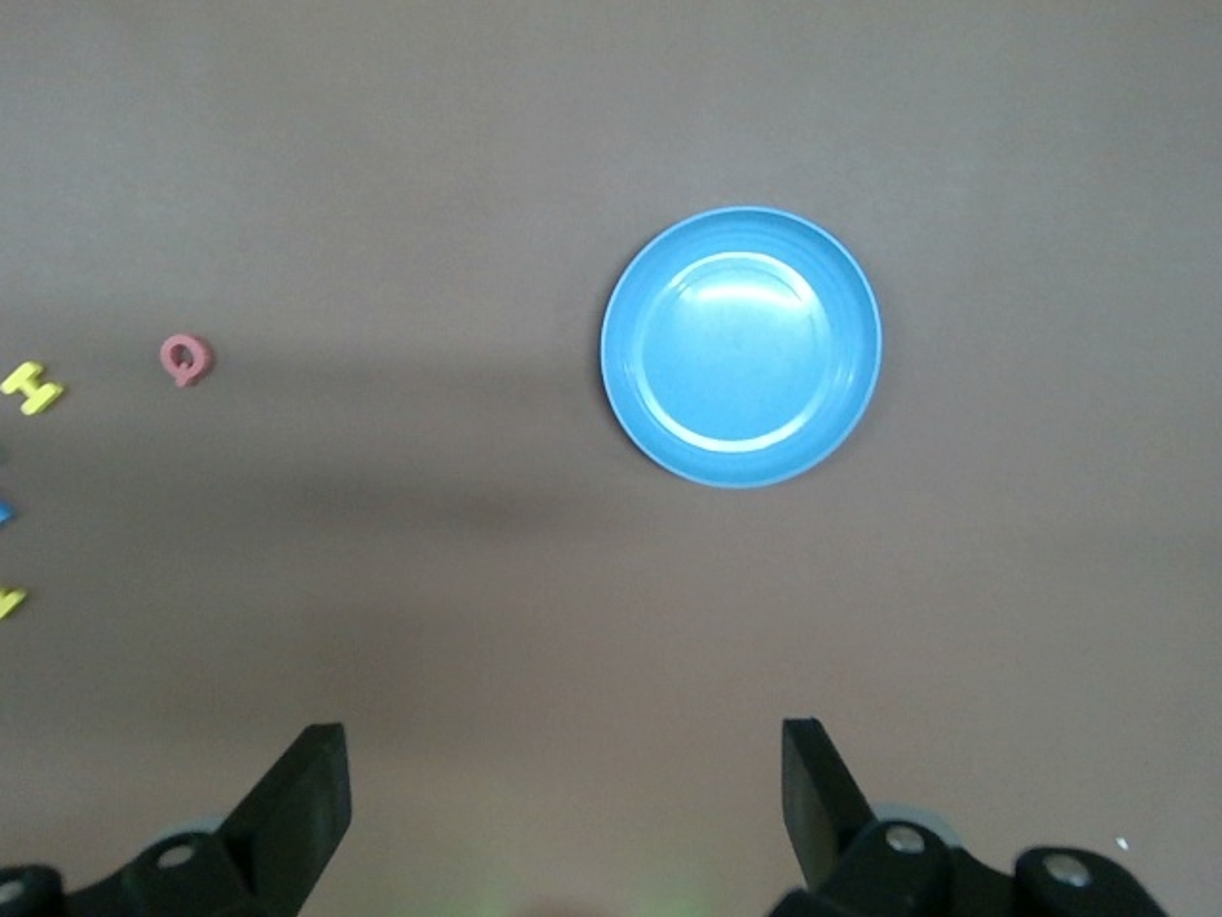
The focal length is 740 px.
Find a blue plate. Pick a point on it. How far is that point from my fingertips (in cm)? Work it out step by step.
Where the fingertips would meet: at (566, 730), depth ≈ 16.4 cm
Blue plate: at (739, 325), depth ≈ 53.3 cm
Forward = object depth - fingertip depth = 53.3 - 16.4 = 36.9 cm
Right of the fingertips ≈ 10.1 cm
Down from the fingertips ≈ -15.8 cm
Distance = √(forward² + right² + down²) = √(36.9² + 10.1² + (-15.8)²) = 41.4 cm
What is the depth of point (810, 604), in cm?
58.7
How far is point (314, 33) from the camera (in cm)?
49.8
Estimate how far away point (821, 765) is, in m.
0.127
